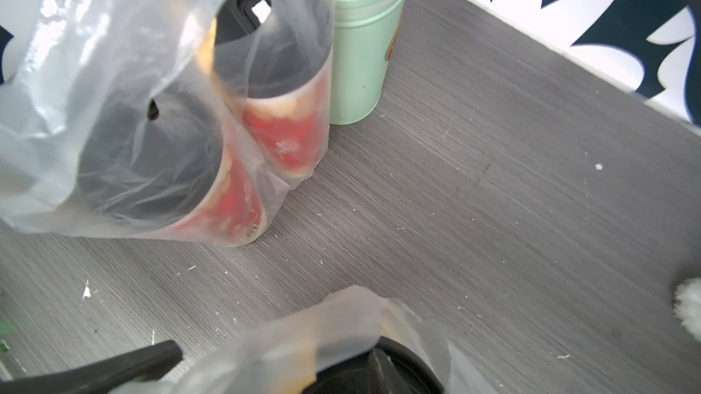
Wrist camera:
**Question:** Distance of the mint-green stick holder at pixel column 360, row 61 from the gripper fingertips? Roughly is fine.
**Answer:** 24 centimetres.

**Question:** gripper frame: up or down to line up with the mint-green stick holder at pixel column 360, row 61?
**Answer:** Up.

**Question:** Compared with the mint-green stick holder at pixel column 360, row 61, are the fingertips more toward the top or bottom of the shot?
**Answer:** Bottom.

